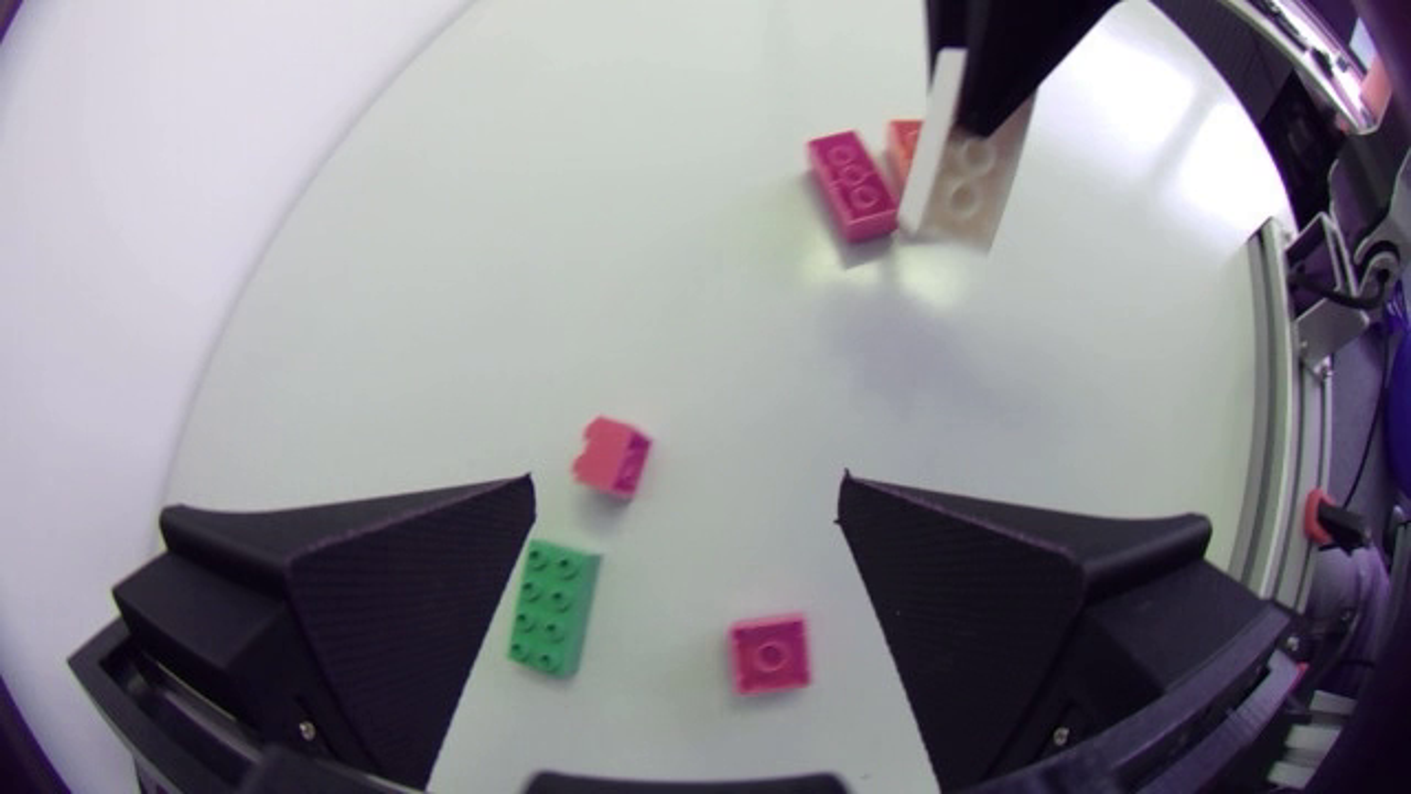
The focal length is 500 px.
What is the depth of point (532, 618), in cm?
20.1
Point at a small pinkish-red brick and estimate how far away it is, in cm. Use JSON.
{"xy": [614, 459], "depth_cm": 21.1}
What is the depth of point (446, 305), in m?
0.305
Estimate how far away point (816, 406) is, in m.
0.230
